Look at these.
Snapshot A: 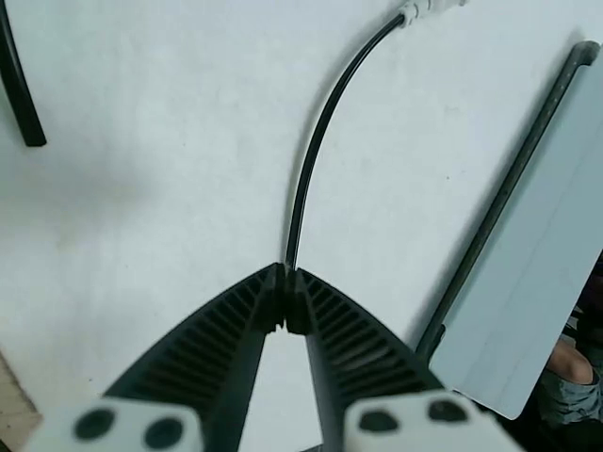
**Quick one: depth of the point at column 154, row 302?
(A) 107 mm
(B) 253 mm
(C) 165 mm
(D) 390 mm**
(C) 165 mm

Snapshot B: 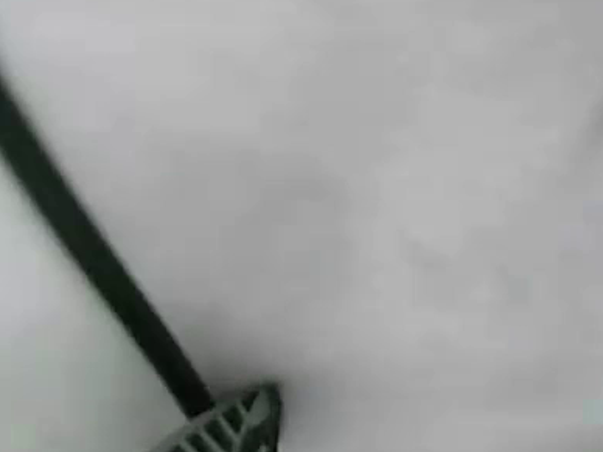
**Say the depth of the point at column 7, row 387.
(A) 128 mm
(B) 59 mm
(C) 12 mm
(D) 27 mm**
(A) 128 mm

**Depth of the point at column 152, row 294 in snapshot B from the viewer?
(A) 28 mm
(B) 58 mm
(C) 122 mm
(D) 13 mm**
(C) 122 mm

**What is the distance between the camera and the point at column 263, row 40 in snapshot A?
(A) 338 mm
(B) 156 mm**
(B) 156 mm

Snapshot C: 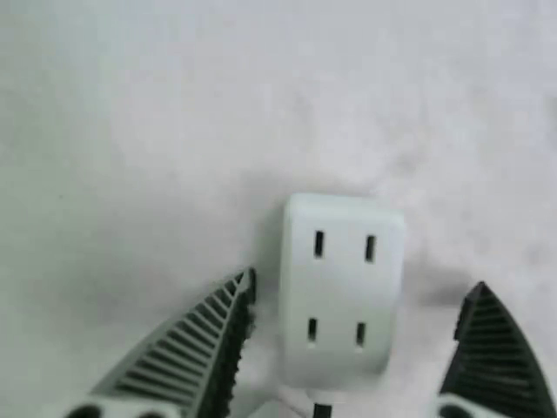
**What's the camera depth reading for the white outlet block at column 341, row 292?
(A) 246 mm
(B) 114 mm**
(B) 114 mm

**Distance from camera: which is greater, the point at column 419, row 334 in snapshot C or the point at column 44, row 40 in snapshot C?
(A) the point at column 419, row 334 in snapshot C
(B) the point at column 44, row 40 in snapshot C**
(A) the point at column 419, row 334 in snapshot C

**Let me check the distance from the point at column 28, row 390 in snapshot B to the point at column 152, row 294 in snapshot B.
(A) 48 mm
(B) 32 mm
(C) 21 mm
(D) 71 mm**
(B) 32 mm

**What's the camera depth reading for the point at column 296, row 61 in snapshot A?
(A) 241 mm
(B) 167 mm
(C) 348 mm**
(B) 167 mm

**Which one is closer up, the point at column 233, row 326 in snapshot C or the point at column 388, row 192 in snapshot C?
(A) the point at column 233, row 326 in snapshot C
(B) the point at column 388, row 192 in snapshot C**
(A) the point at column 233, row 326 in snapshot C

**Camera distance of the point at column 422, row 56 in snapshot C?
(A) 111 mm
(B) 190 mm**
(A) 111 mm

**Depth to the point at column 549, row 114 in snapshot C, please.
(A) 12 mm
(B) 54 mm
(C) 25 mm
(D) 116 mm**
(D) 116 mm

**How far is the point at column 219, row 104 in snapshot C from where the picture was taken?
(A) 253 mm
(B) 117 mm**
(B) 117 mm

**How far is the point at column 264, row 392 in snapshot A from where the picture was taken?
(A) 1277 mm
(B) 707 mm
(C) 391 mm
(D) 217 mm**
(D) 217 mm

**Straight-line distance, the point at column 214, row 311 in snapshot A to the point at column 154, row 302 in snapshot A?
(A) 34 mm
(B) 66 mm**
(B) 66 mm

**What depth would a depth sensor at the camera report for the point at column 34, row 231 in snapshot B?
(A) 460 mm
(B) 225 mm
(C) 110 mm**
(C) 110 mm

